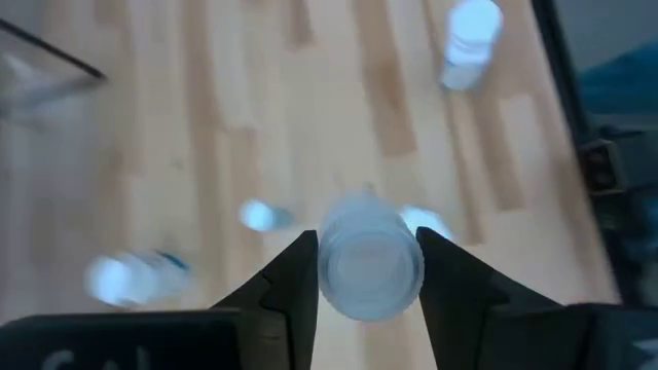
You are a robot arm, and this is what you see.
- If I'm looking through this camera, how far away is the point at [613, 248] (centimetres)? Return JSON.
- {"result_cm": 29.2}
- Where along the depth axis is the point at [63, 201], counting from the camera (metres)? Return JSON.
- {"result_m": 0.431}
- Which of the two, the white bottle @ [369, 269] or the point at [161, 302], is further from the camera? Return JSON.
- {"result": "point at [161, 302]"}
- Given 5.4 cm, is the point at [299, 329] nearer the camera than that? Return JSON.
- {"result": false}
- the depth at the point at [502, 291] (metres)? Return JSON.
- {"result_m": 0.065}
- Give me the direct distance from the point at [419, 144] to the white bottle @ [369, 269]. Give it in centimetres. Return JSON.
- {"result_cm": 27.3}
